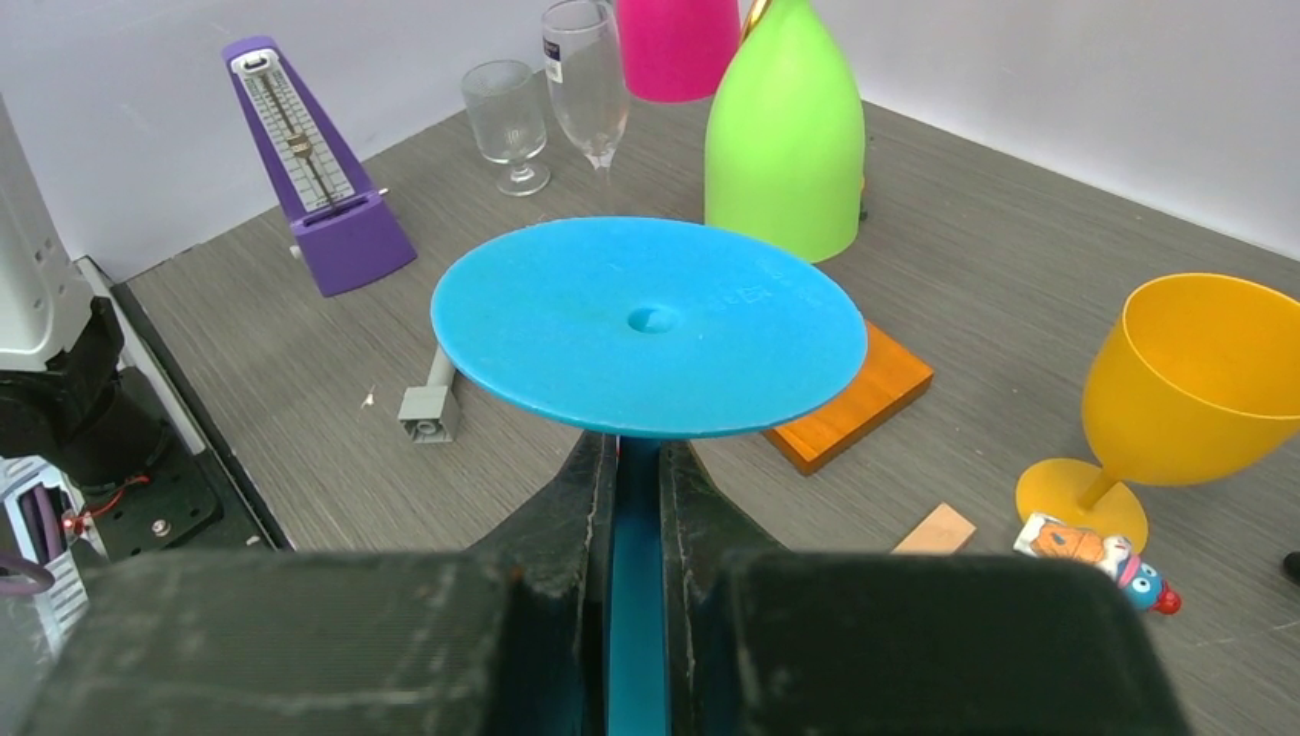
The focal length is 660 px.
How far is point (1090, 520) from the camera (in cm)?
40.7
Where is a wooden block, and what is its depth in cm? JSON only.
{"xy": [891, 382], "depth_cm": 46.6}
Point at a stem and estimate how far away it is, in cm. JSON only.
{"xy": [1095, 497], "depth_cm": 39.8}
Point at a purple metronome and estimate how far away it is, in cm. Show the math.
Position in the image: (354, 244)
Edges: (270, 180), (342, 141)
Size in the image = √((342 − 270)² + (180 − 141)²) = 82 px
Actual size ≈ 6.7 cm
Distance from the camera = focal length × actual size / size in the image = 660 × 6.7 / 82 = 53.9 cm
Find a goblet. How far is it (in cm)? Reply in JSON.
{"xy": [1202, 428], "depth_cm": 27.9}
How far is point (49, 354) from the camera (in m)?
0.380
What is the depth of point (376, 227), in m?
0.592
